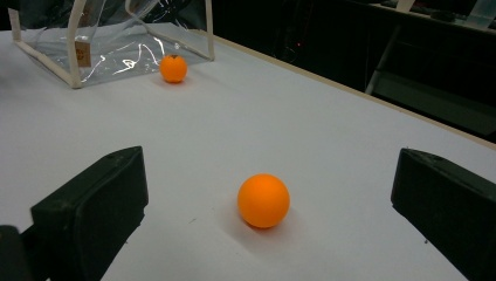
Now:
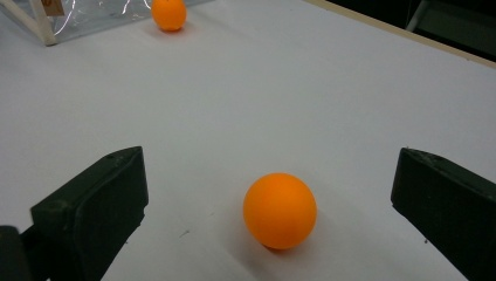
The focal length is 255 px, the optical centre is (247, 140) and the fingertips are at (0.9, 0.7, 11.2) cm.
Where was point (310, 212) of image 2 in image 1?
[286, 199]
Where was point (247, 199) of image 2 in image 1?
[240, 190]
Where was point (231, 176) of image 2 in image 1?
[225, 183]
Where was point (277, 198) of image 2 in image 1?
[263, 187]
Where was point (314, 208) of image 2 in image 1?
[288, 197]
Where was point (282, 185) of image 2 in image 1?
[266, 180]
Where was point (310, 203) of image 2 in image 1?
[285, 193]
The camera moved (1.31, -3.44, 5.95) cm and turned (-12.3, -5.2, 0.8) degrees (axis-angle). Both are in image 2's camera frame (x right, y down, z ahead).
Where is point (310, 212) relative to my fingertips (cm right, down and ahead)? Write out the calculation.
Match in image 1: (286, 199)
Lens distortion: small
Without the rotation = (286, 199) rotated by (12.3, 5.2, -0.8) degrees = (309, 143)
Parallax in y = 143 - 212 = -69 px
Pixels from centre = 143 - 140 = 3 px
Depth = (focal length * move down - pixels from centre * move ahead) / parallax = (255 * (-3.44) - 3 * 5.95) / (-69) = (-877.2 - 17.85) / (-69) = -895.05 / (-69) = 13.0 cm
Right of the camera = (x - centre x) * depth / focal length = (310 - 247) * 13.0 / 255 = 3.2 cm
Down from the camera = (y - centre y) * depth / focal length = (212 - 140) * 13.0 / 255 = 3.7 cm
From the fingertips = (right, down, depth) - fingertips = (3.2, 3.7, 13.0) - (0.9, 0.7, 11.2) = (2.3, 3.0, 1.8) cm
Between the fingers? no
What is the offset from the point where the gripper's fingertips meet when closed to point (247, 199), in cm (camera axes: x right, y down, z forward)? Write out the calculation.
Match in image 1: (240, 190)
Lens distortion: small
Without the rotation = (240, 190) rotated by (12.3, 5.2, -0.8) degrees = (263, 135)
Parallax in y = 135 - 199 = -64 px
Pixels from centre = 135 - 140 = -5 px
Depth = (focal length * move down - pixels from centre * move ahead) / parallax = (255 * (-3.44) - (-5) * 5.95) / (-64) = (-877.2 - (-29.75)) / (-64) = -847.45 / (-64) = 13.2 cm
Right of the camera = (x - centre x) * depth / focal length = (247 - 247) * 13.2 / 255 = 0.0 cm
Down from the camera = (y - centre y) * depth / focal length = (199 - 140) * 13.2 / 255 = 3.1 cm
From the fingertips = (right, down, depth) - fingertips = (0.0, 3.1, 13.2) - (0.9, 0.7, 11.2) = (-0.9, 2.4, 2.0) cm
Between the fingers? no
